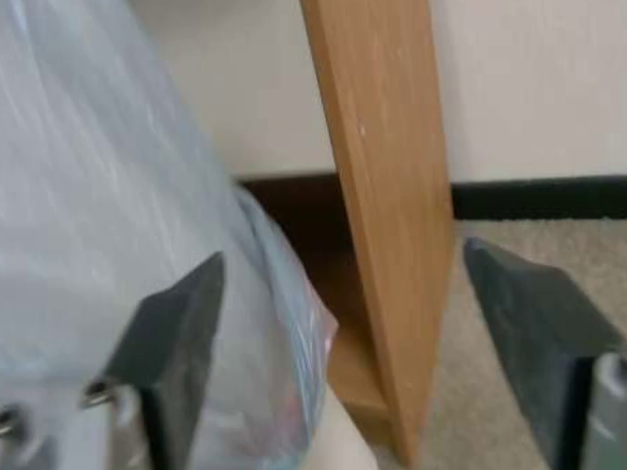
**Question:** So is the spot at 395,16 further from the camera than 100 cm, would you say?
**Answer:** nope

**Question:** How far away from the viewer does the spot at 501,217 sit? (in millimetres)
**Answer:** around 721 mm

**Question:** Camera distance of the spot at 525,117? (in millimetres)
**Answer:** around 640 mm

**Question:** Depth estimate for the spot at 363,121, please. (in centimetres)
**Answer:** around 36.0 cm

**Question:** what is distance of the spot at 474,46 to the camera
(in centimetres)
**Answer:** around 62.0 cm

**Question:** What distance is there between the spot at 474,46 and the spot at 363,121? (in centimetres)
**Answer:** around 34.4 cm

